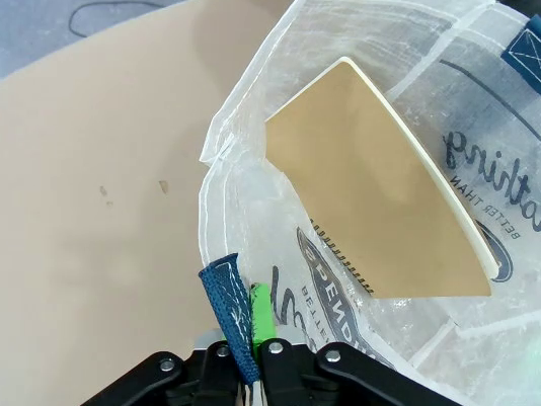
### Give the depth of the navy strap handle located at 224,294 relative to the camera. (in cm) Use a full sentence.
The estimated depth of the navy strap handle located at 224,294 from the camera is 11.7 cm.

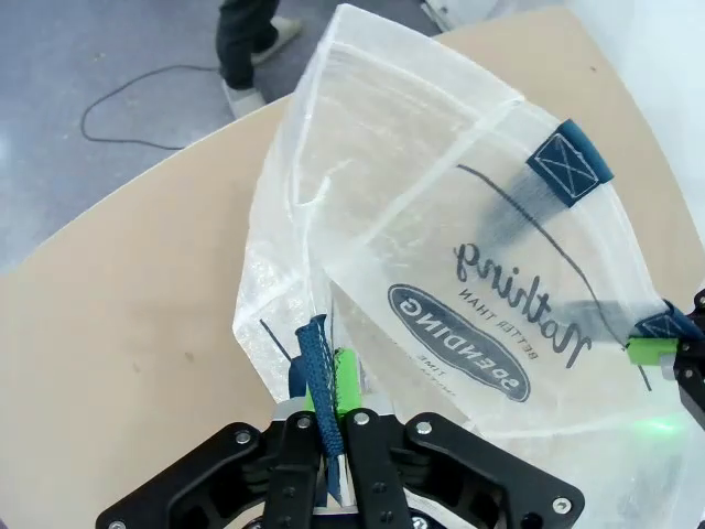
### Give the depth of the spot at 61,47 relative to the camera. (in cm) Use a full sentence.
The estimated depth of the spot at 61,47 from the camera is 115.7 cm.

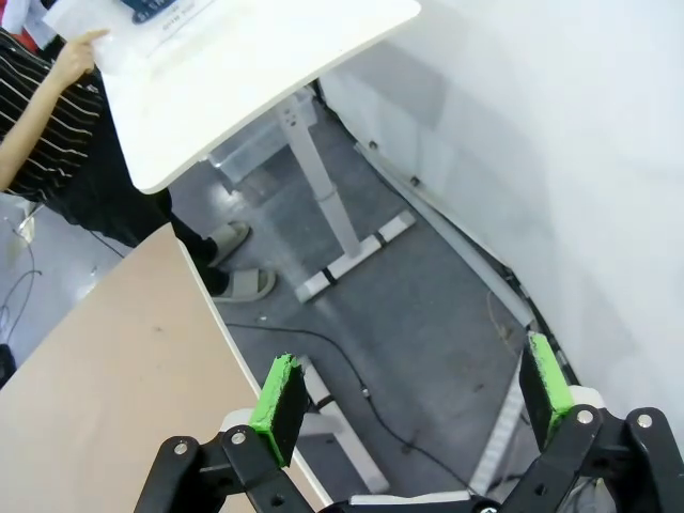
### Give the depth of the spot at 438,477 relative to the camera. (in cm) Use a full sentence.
The estimated depth of the spot at 438,477 from the camera is 120.1 cm.

